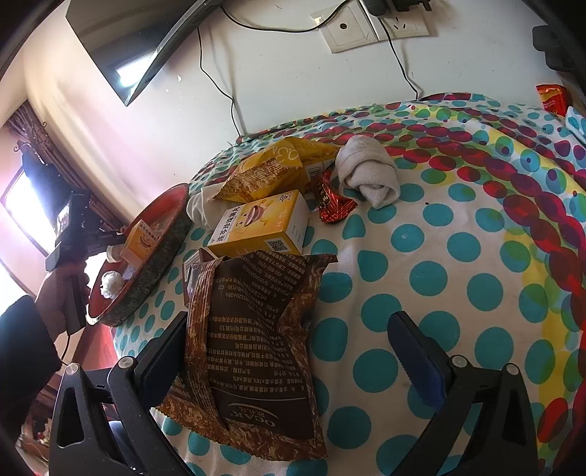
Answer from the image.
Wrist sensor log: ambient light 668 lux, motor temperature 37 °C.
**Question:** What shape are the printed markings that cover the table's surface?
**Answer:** The printed markings are round.

**Question:** What is the distance between the tray located at (x=153, y=277) and the yellow snack bag located at (x=271, y=171), measured point to point?
**Answer:** around 8.2 inches

**Question:** Is the yellow snack bag located at (x=271, y=171) in front of the spot at pixel (x=127, y=235), as seen from the camera? (Y/N)
**Answer:** Y

**Question:** Give me the depth of the spotted cloth located at (x=458, y=277).
**Answer:** around 4.2 inches

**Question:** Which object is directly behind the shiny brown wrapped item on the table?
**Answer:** The yellow box

**Question:** What depth does the camera see the spot at pixel (x=355, y=84) at?
**Answer:** around 11.9 inches

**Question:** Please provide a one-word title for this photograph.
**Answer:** Snacks

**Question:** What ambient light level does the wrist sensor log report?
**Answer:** 668 lux

